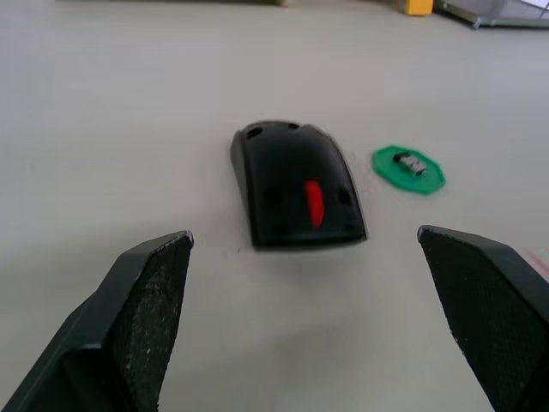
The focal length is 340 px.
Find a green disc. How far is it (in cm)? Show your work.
Pixel: (425, 184)
Opposite edges: (373, 161), (444, 177)
Size in pixels = √((444 − 373)² + (177 − 161)²) = 73 px
Real size ≈ 5.0 cm
Depth = focal length × real size / size in pixels = 340 × 5.0 / 73 = 23.3 cm
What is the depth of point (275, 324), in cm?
13.7
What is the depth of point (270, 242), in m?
0.153
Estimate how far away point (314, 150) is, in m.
0.185
